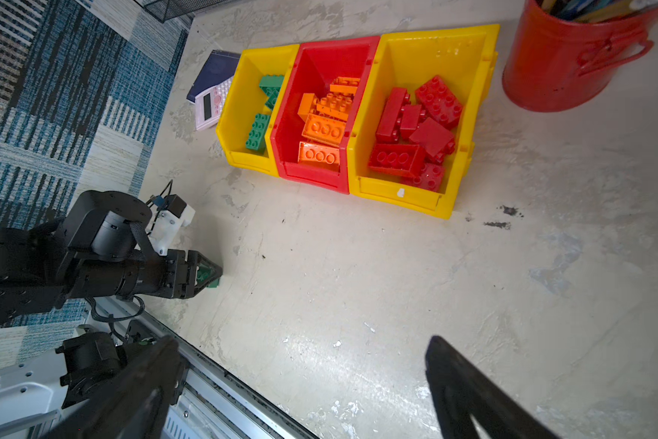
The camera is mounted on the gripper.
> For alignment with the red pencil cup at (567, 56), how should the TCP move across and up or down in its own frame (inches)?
Move the gripper 9.0in right and 4.0in up.
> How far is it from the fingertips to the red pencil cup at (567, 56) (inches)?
Around 12.1in, I'd say.
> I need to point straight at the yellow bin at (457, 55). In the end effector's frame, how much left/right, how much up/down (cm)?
You'd move 17.9cm right and 10.6cm up.
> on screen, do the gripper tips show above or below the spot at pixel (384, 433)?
The gripper tips appear above the spot at pixel (384, 433) in the picture.
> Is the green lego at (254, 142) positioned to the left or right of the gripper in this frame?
Left, judging by the image.
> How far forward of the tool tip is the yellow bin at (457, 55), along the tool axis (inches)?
Still 10.4in.
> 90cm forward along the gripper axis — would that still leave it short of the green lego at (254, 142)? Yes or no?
no
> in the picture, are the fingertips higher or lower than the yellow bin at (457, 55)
The fingertips are lower in the picture.
